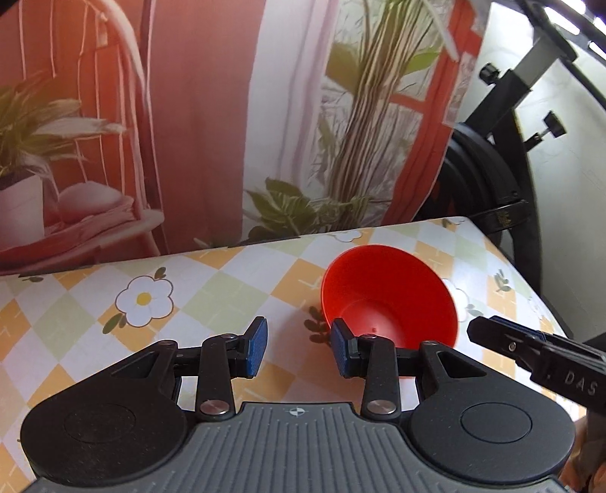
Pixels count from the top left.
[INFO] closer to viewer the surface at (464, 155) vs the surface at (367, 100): The surface at (367, 100).
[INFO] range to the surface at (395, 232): 34 centimetres.
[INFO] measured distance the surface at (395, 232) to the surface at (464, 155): 37 centimetres.
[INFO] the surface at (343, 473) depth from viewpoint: 4 centimetres.
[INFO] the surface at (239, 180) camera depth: 36 centimetres.
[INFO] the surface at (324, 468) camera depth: 4 centimetres.
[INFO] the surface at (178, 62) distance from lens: 21 centimetres.
